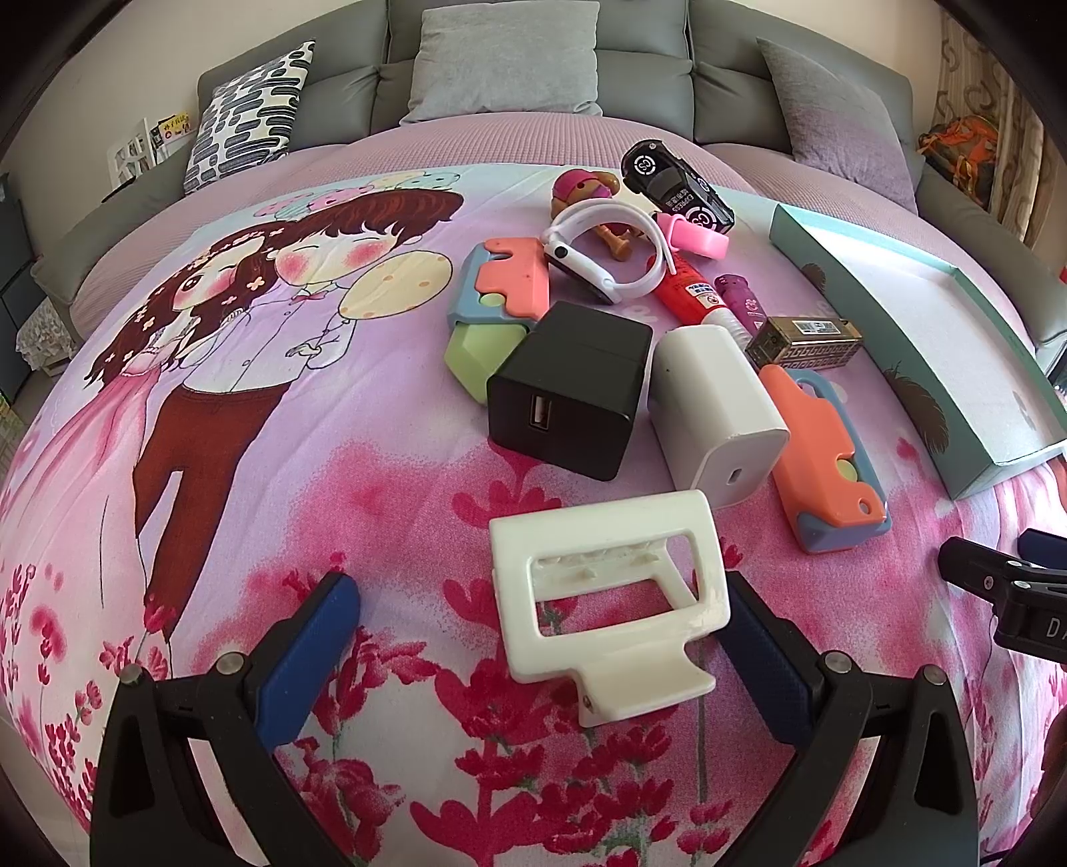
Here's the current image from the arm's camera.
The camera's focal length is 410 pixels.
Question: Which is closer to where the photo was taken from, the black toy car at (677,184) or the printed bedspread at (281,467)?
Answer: the printed bedspread

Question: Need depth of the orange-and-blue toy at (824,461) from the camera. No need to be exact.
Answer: approx. 11 cm

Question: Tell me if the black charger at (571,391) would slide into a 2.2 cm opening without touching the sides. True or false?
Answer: false

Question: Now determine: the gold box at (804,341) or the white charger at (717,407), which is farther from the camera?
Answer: the gold box

